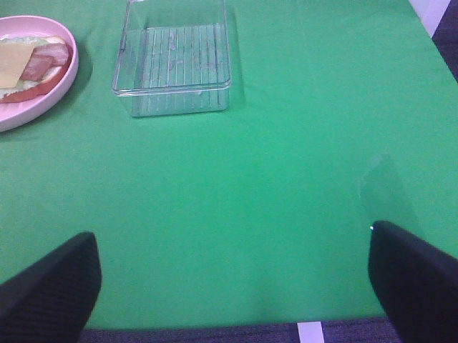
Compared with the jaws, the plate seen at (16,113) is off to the left.
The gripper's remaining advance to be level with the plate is 29.9 cm.
